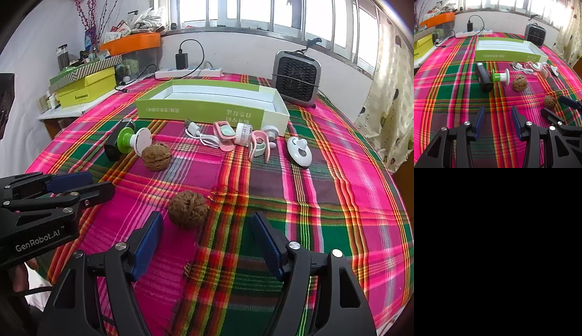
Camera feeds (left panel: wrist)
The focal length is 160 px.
1. Tell me the distance between the camera and the grey heater at (297, 77).
(A) 272 mm
(B) 66 mm
(C) 134 mm
(D) 33 mm
A
2. How far does the camera sit from the spot at pixel (170, 204)?
(A) 70 mm
(B) 111 mm
B
3. Depth check: which is nearer the camera, the white oval gadget at (300, 152) or the spot at pixel (136, 264)?
(A) the white oval gadget at (300, 152)
(B) the spot at pixel (136, 264)
B
4. I'd like to know how much farther the spot at pixel (273, 103) is than the spot at pixel (204, 161) from where the camera is.
(A) 123 mm
(B) 478 mm
(C) 242 mm
A
5. For this image, determine the depth of the spot at pixel (253, 188).
(A) 230 mm
(B) 146 mm
(C) 363 mm
B
